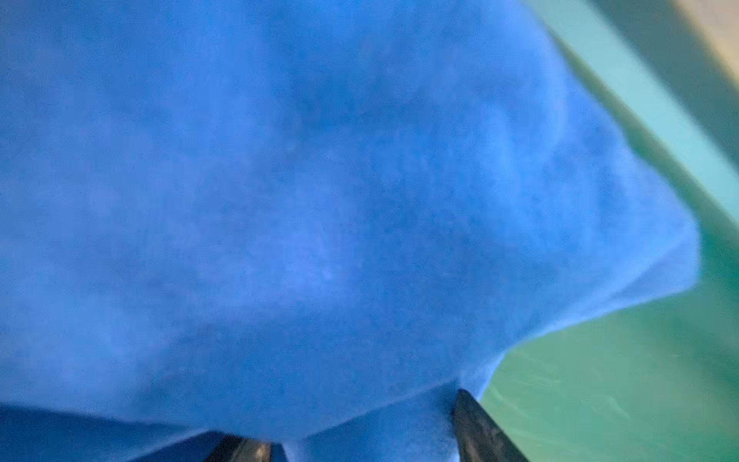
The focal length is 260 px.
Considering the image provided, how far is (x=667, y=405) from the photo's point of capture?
159 millimetres

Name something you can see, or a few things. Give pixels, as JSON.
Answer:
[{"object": "blue t-shirt", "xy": [319, 200]}]

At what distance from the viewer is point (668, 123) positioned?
0.127m

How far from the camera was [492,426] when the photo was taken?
0.073 m

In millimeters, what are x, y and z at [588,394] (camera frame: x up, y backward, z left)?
(-85, -147, -127)

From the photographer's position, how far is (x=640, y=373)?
0.153 m

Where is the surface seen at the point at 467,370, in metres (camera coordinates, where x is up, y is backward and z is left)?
(-0.048, -0.098, -0.039)

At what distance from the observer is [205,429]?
0.274 ft

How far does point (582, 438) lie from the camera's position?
0.487 feet

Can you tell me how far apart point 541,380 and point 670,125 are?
136 mm

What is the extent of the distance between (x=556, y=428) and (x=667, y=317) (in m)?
0.092

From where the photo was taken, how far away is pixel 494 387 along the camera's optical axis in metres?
0.135

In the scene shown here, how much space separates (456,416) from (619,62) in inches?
6.53

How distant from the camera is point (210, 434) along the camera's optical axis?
86 millimetres
